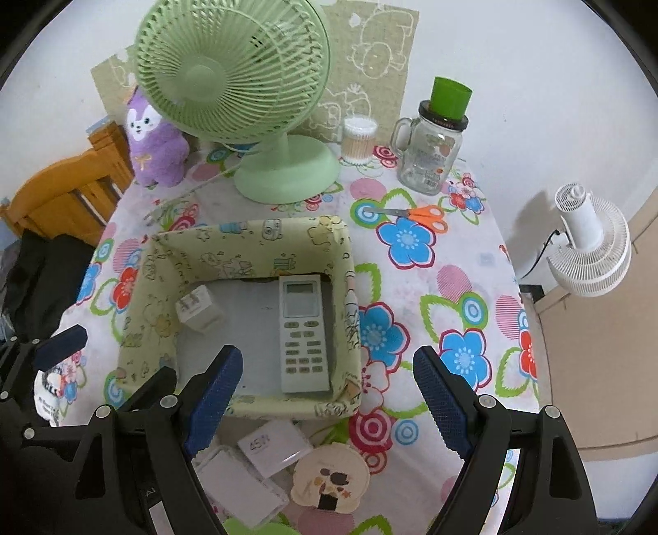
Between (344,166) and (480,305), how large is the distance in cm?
30.1

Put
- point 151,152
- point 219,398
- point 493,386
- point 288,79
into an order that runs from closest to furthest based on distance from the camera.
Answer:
point 219,398 < point 288,79 < point 493,386 < point 151,152

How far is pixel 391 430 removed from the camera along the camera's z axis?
0.218 meters

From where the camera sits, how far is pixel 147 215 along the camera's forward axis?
32.1cm

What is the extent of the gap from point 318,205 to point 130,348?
294 mm

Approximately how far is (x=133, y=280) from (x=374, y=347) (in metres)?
0.342

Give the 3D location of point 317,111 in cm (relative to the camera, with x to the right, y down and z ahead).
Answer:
(-1.7, -30.2, 37.8)

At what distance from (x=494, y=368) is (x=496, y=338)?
1.52 inches

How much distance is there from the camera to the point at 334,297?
0.728 feet

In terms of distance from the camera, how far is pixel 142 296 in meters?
0.186

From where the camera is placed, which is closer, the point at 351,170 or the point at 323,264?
the point at 323,264

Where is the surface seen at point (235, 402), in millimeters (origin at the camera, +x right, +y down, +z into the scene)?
(-61, 80, 146)

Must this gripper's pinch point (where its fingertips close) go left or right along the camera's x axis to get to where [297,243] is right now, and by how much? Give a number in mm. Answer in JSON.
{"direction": "left", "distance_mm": 28}

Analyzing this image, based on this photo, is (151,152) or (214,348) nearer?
(214,348)

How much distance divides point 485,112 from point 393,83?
19.6 cm

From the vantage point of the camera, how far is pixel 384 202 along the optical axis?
355 millimetres

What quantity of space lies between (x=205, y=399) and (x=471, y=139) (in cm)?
57.7

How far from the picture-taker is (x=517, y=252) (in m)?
0.733

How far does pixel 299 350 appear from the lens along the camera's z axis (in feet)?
0.751

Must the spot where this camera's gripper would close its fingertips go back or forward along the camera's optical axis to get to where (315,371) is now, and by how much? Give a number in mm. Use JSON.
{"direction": "forward", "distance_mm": 91}

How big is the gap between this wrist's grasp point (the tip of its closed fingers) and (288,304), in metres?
0.128

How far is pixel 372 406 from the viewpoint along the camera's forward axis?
0.230 meters

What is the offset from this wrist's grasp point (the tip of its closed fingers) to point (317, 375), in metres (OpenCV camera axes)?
(-0.010, 0.048, 0.090)

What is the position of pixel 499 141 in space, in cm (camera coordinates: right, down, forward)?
(36.9, -30.0, 38.6)

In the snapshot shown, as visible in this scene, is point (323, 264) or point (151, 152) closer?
point (323, 264)

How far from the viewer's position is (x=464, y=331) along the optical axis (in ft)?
0.875

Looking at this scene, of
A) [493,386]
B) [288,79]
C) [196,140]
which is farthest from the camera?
[196,140]
